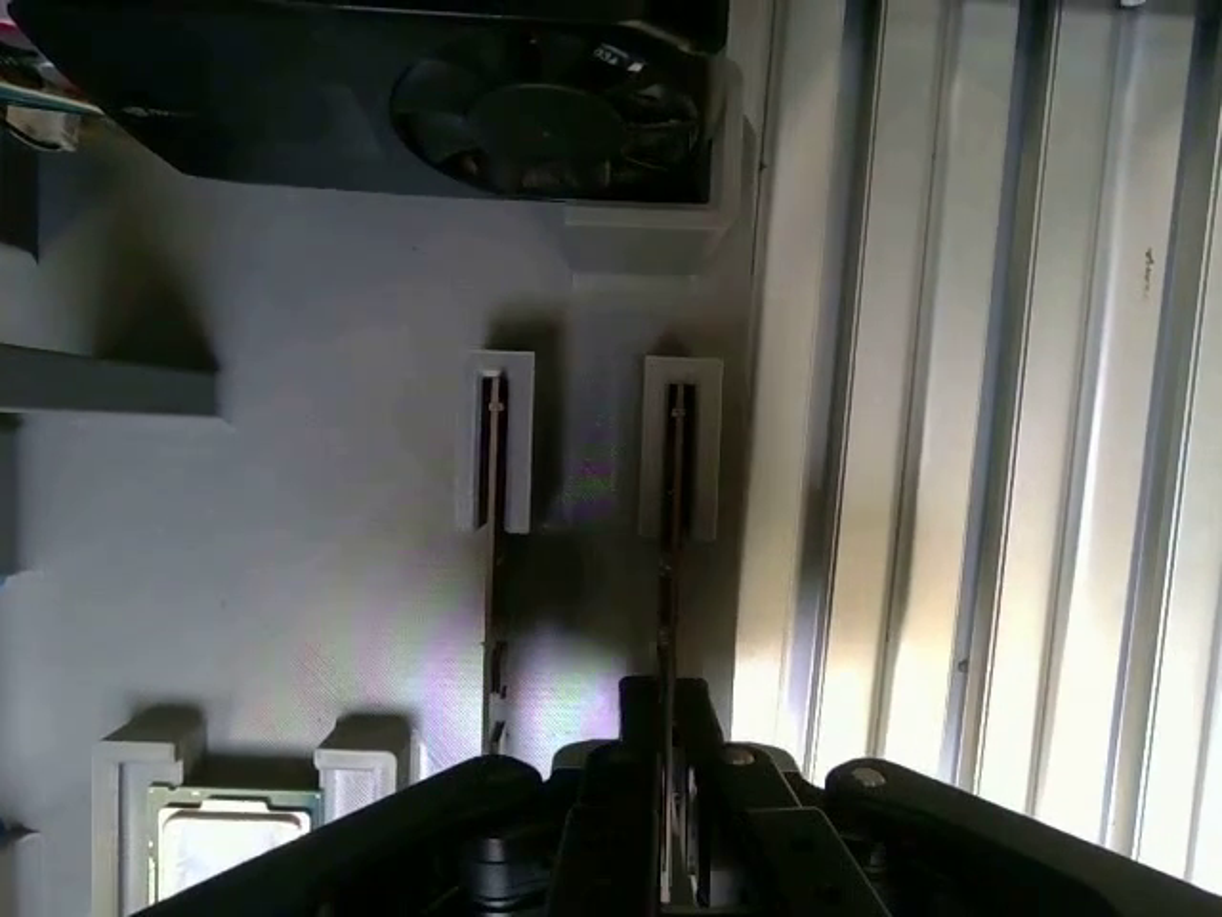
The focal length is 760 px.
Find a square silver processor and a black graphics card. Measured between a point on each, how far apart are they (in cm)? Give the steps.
Square silver processor: at (205, 831), depth ≈ 15.9 cm
Black graphics card: at (554, 100), depth ≈ 10.6 cm
Difference in the image plane ≈ 15.2 cm
Depth difference = 15.9 - 10.6 = 5.3 cm
Straight-line distance = √(difference in the image plane² + depth difference²) = √(15.2² + 5.3²) = 16.1 cm
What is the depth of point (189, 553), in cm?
16.6
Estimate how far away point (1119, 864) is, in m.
0.082
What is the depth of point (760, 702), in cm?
17.5
